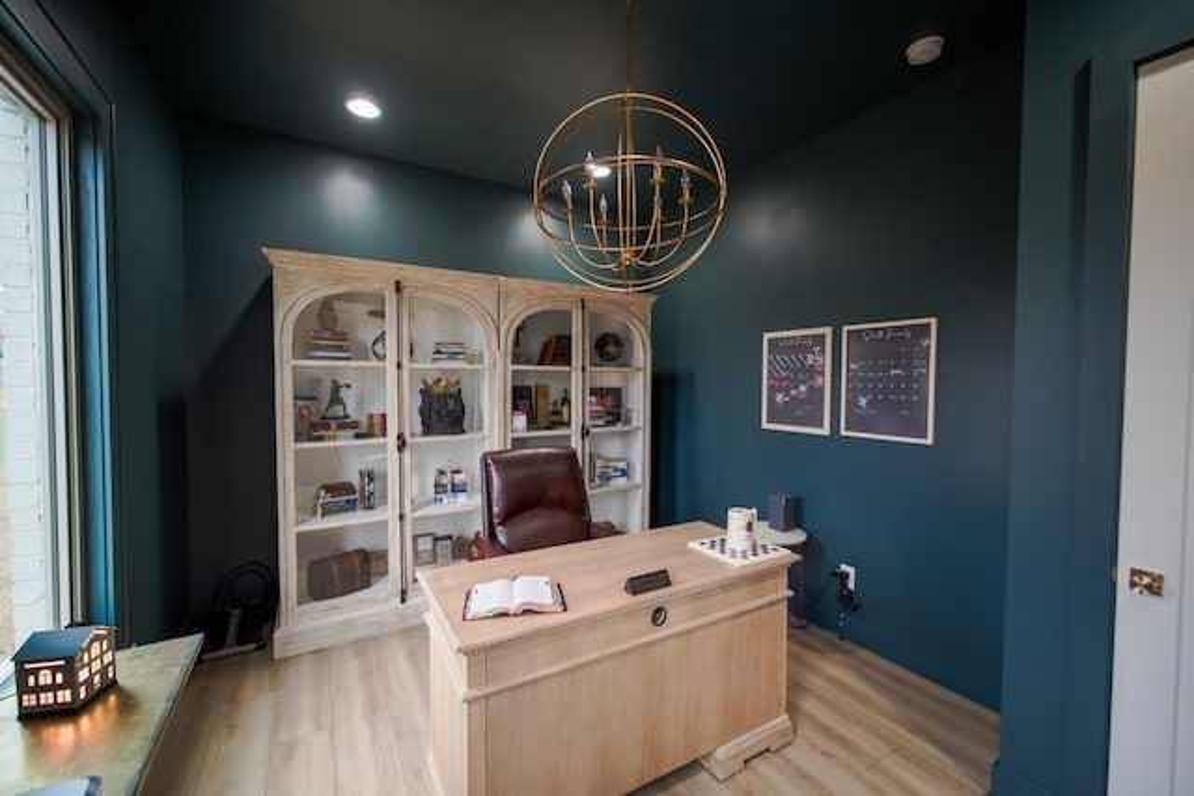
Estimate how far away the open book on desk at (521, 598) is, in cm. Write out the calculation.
Edges: (463, 602), (563, 593)
Actual span ≈ 30.0 cm
Apparent span = √((563 - 463)² + (602 - 593)²) = 100 px
Focal length ≈ 460 px
Distance = focal length × actual span / apparent span = 460 × 30.0 / 100 = 138.0 cm
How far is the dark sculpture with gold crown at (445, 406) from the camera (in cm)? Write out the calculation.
Edges: (442, 377), (442, 435)
Actual span ≈ 37.2 cm
Apparent span = 435 - 377 = 58 px
Distance = focal length × actual span / apparent span = 460 × 37.2 / 58 = 295.0 cm
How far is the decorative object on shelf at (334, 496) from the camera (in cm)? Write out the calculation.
Edges: (314, 499), (359, 499)
Actual span ≈ 26.1 cm
Apparent span = 359 - 314 = 45 px
Distance = focal length × actual span / apparent span = 460 × 26.1 / 45 = 266.8 cm
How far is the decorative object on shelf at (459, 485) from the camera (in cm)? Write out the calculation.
Edges: (458, 467), (460, 501)
Actual span ≈ 22.5 cm
Apparent span = √((460 - 458)² + (501 - 467)²) = 34 px
Distance = focal length × actual span / apparent span = 460 × 22.5 / 34 = 304.4 cm
